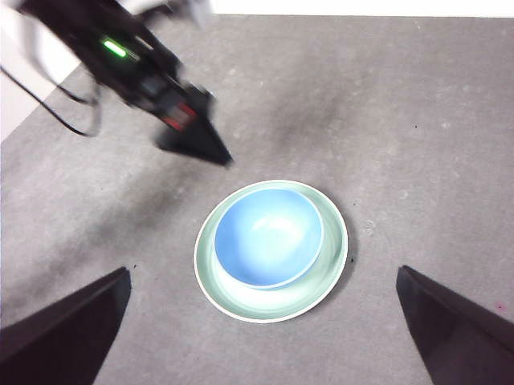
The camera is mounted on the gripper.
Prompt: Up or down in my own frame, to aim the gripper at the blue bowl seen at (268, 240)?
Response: down

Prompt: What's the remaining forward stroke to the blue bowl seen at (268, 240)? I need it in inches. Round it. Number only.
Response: 13

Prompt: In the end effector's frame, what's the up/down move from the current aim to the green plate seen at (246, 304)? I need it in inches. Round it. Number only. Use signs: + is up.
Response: -9

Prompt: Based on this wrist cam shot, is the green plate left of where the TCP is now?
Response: yes

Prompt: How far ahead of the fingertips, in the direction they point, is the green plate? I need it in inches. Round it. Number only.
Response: 10

